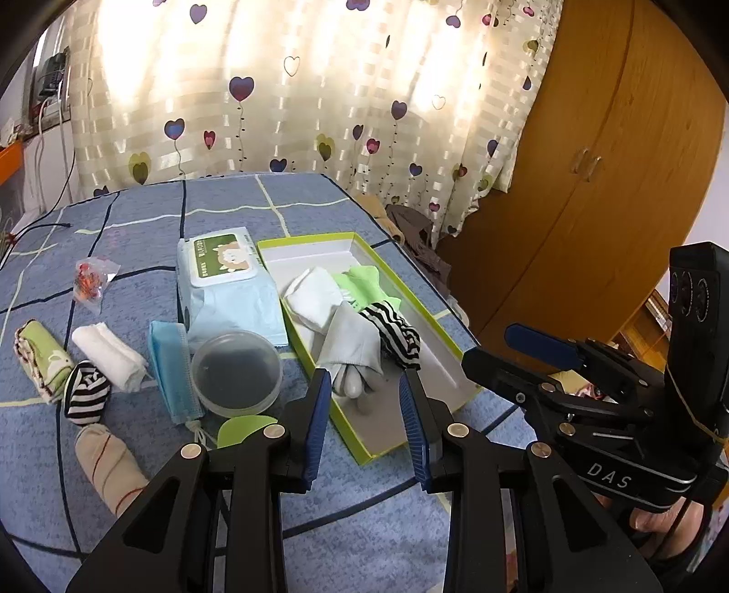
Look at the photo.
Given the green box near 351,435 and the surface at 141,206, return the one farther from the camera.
the surface at 141,206
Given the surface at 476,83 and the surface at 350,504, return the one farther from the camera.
the surface at 476,83
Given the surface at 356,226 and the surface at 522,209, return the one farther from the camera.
the surface at 522,209
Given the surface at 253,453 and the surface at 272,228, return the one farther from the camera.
the surface at 272,228
